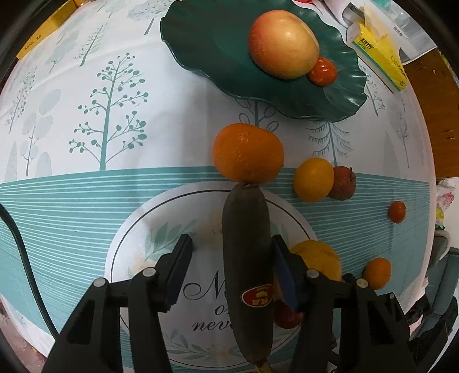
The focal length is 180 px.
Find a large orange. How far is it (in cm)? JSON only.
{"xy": [248, 153], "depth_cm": 9.3}
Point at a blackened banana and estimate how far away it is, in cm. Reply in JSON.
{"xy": [246, 258], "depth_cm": 9.6}
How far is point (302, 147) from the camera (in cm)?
14.2
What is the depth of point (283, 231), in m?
0.14
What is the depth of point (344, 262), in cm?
14.9
